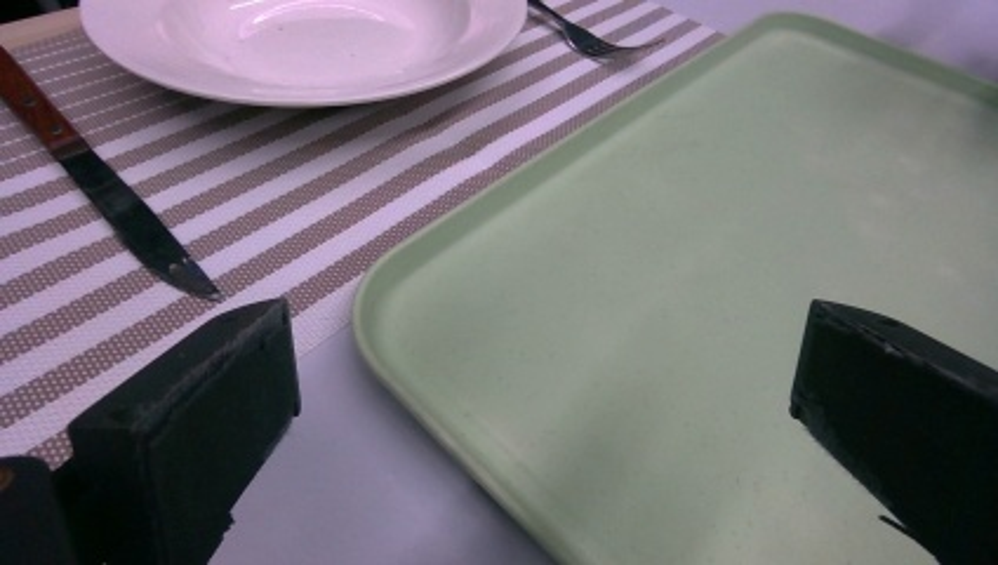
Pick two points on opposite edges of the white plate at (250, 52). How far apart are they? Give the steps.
Actual size ≈ 16.3 cm
Edge pixels: (104, 52), (500, 52)
Size in the image = 500 - 104 = 396 px
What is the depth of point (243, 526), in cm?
13.7
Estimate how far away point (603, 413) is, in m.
0.163
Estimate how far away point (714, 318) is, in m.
0.190
